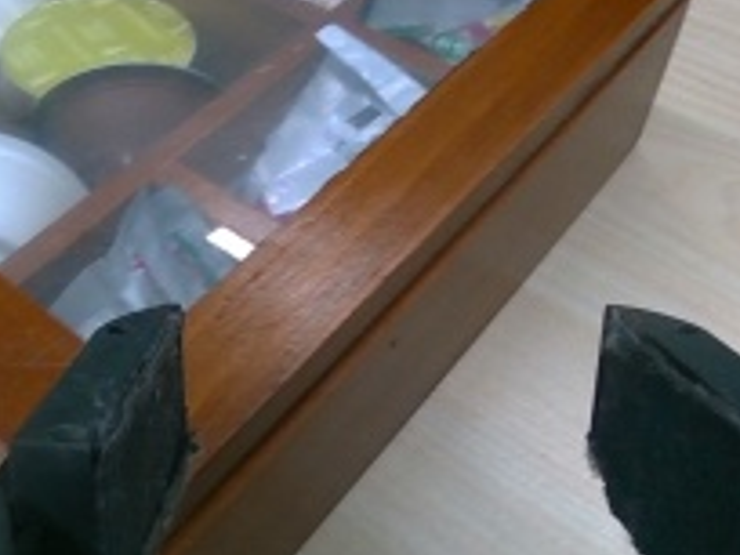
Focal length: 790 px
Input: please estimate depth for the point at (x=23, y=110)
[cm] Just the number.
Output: 18.3
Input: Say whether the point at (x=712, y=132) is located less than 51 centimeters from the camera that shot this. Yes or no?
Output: yes
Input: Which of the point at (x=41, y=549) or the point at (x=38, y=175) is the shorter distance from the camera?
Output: point at (x=41, y=549)
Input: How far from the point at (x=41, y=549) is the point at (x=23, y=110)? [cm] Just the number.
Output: 14.3
